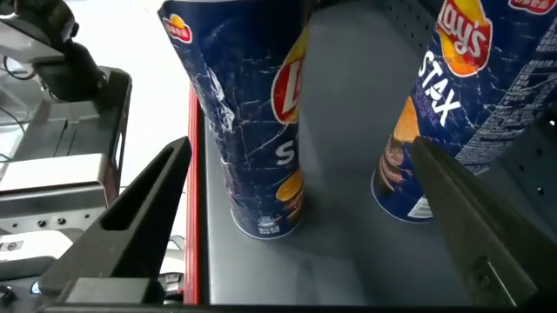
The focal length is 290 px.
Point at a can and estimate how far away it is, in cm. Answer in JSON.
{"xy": [482, 92], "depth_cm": 12.9}
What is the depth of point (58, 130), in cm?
45.7
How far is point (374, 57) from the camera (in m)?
0.378
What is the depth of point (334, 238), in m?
0.239
